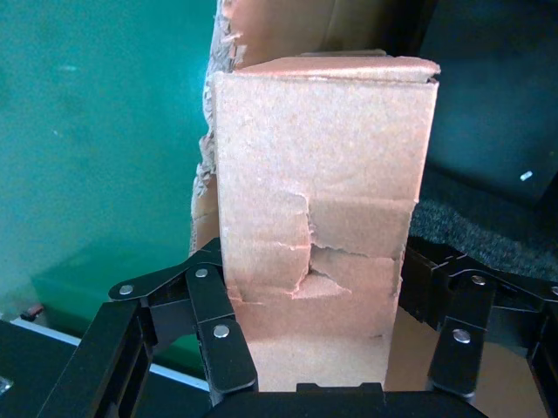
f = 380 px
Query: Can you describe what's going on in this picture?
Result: A black two-fingered gripper is positioned around a battered cardboard box with a torn face. Behind it is more brown cardboard with a ragged edge, with a smooth green surface on the left and a dark area on the right.
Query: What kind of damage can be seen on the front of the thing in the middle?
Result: Ragged tears and creases
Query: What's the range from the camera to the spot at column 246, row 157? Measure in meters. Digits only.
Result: 0.106
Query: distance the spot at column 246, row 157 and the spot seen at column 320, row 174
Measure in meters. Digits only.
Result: 0.021
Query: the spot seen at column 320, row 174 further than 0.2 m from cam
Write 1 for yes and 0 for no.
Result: 0
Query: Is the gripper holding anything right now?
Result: It has a worn brown cardboard box between its two black fingers.
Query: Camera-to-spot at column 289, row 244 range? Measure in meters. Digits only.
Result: 0.115
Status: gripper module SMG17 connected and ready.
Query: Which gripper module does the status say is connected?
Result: SMG17
